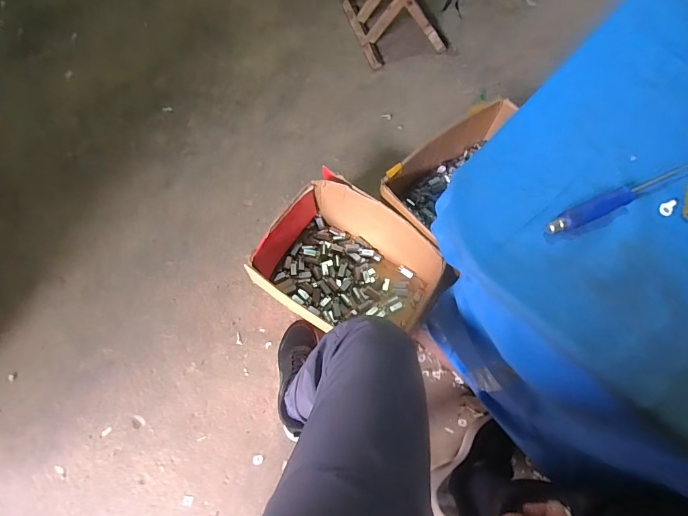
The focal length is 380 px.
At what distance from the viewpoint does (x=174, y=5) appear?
132.8 centimetres

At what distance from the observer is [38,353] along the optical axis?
3.042 ft

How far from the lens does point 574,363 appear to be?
33.7cm

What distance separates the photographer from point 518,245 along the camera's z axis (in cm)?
36.1

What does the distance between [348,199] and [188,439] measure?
26.19 inches

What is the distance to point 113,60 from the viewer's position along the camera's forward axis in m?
1.251

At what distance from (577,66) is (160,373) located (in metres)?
0.999

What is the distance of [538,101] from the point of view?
424 millimetres

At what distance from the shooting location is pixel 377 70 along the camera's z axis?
126.6cm

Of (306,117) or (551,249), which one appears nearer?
(551,249)

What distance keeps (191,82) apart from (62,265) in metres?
0.669

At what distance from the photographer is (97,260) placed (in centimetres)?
102.5

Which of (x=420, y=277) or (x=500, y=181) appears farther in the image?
(x=420, y=277)

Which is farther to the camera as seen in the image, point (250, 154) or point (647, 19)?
point (250, 154)

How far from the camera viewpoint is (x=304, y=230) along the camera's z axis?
1.018 m

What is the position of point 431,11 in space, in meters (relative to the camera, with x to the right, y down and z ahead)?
(0.303, -0.853, 1.329)

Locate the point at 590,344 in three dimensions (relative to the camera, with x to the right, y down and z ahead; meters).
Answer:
(0.211, 0.074, 0.329)

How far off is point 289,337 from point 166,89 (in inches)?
35.27

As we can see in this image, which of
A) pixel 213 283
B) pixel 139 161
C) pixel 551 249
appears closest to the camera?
pixel 551 249

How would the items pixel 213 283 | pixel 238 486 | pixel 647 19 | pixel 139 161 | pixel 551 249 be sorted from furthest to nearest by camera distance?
1. pixel 139 161
2. pixel 213 283
3. pixel 238 486
4. pixel 647 19
5. pixel 551 249

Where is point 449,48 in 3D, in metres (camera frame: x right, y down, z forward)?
(0.363, -0.717, 1.318)

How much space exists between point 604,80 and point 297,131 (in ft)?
2.811

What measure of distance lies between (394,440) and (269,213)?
0.788 meters
